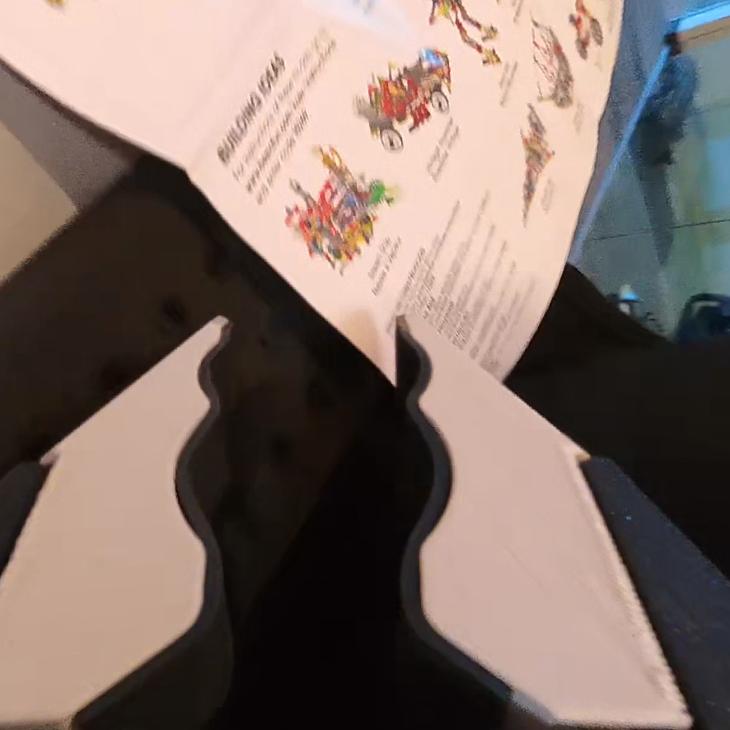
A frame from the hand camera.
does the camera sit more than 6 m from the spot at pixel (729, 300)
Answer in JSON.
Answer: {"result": false}
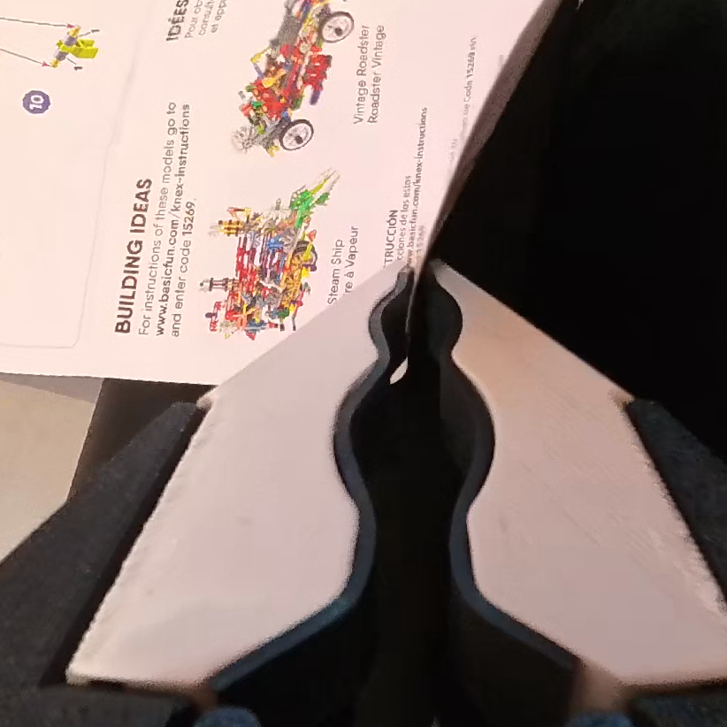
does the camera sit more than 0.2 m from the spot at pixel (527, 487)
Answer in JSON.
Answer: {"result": false}
